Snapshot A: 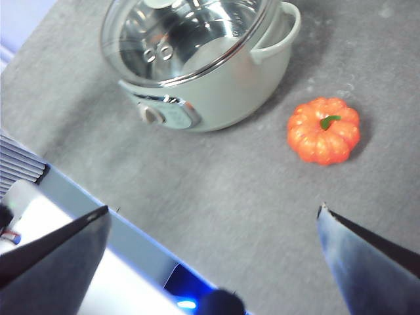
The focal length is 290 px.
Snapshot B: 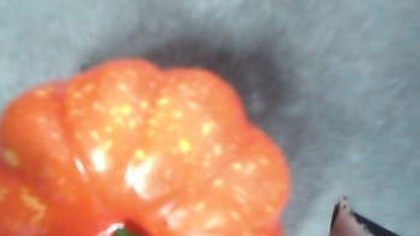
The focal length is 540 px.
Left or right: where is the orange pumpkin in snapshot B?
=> left
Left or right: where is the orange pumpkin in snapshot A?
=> right
